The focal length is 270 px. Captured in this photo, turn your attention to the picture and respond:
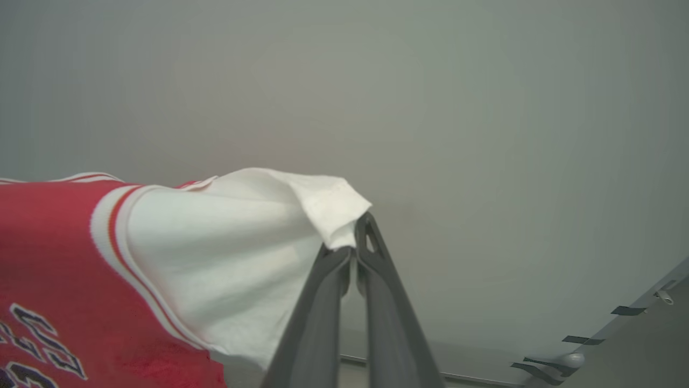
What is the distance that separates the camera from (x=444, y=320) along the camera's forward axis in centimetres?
43.5

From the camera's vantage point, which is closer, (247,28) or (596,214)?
(247,28)

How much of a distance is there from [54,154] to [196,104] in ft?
0.75

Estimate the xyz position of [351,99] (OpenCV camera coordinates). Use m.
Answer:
(0.007, -0.084, 0.239)

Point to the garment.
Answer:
(215, 253)

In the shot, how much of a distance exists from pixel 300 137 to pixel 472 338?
46.0 cm

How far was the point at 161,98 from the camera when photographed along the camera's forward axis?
10.11 inches

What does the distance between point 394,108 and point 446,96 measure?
45 mm

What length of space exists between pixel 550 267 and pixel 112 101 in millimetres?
550

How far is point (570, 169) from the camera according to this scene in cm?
25.6

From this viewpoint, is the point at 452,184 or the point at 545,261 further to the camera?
the point at 545,261

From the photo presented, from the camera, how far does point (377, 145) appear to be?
0.862 ft

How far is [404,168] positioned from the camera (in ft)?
0.90

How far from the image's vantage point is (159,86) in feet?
0.82

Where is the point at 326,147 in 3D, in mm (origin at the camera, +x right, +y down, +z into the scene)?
(-18, -46, 269)

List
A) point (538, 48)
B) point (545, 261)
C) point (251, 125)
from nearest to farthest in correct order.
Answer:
point (538, 48) < point (251, 125) < point (545, 261)

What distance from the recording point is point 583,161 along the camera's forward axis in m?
0.25

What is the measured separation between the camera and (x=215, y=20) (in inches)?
8.38
